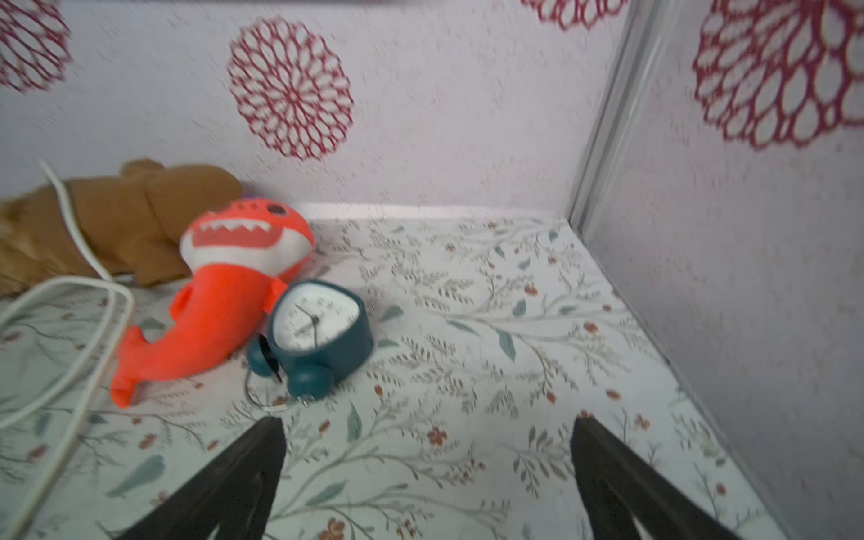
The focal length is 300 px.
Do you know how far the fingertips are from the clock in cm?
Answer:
19.7
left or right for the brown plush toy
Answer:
left
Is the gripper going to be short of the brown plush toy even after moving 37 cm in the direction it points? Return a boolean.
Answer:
false
